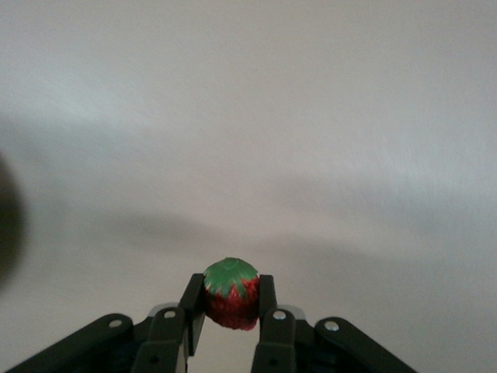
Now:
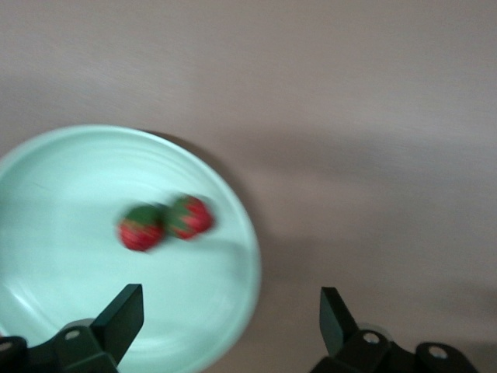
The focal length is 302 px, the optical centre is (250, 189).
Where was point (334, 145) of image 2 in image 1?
[77, 127]
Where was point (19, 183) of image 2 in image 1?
out of view
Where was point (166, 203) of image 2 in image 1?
out of view
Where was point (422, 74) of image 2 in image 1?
[147, 70]
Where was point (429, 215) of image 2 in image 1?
[168, 193]
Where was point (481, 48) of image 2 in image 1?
[194, 50]
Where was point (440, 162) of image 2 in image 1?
[172, 145]
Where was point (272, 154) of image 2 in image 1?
[25, 133]
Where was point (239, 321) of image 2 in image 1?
out of view
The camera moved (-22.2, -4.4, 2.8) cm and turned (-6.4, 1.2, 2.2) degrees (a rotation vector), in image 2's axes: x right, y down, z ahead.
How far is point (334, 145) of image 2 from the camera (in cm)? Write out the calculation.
Same point in image 1: (77, 127)
Lens distortion: small
Without the rotation = (77, 127) rotated by (6.4, -1.2, -2.2) degrees = (60, 97)
Parallax in x = 60 − 334 = -274 px
Pixels from centre = 60 − 250 = -190 px
Depth = (focal length × move right − pixels from centre × move ahead) ÷ parallax = (302 × (-22.2) − (-190) × 2.8) ÷ (-274) = (-6704.4 − (-532)) ÷ (-274) = -6172.4 ÷ (-274) = 22.5 cm
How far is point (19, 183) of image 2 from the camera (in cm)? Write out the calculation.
Same point in image 1: out of view, so can't triangulate
Depth ≈ 20.5 cm
